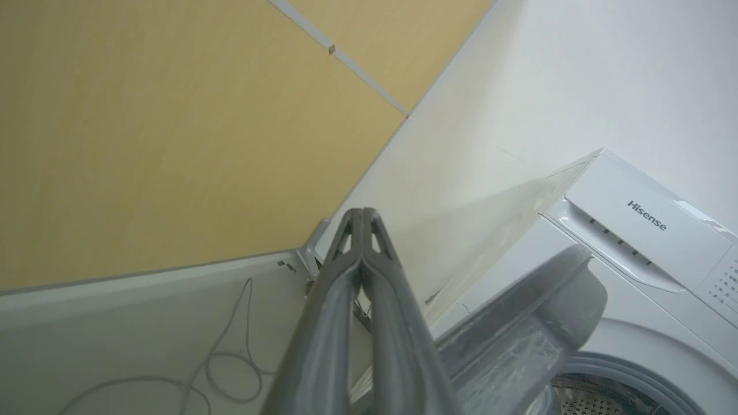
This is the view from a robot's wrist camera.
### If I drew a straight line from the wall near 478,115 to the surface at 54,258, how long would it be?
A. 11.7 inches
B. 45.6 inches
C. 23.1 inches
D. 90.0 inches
B

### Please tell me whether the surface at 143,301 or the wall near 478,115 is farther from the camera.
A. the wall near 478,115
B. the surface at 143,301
A

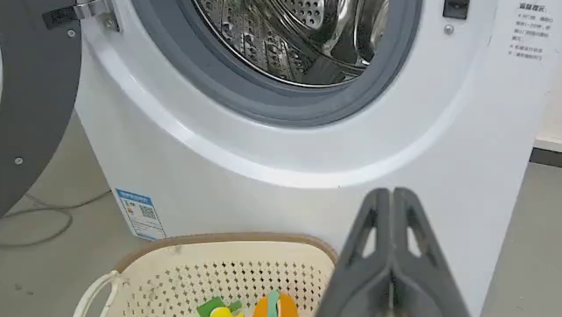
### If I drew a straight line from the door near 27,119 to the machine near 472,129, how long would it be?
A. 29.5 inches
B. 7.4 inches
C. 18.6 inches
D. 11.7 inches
C

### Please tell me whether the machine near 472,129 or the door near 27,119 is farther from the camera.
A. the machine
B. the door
B

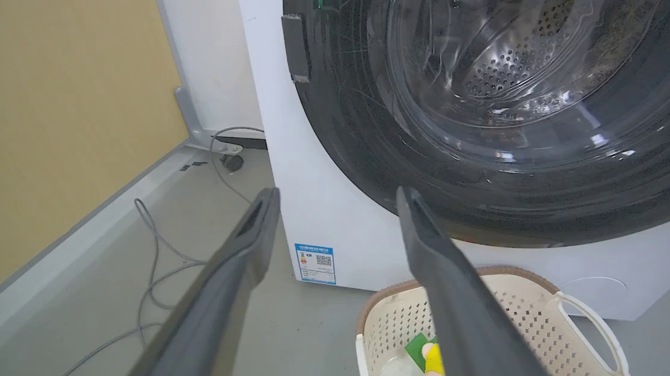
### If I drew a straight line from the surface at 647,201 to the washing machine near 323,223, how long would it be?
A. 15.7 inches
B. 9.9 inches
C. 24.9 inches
A

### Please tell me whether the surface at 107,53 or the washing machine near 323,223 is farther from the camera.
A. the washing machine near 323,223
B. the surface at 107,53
B

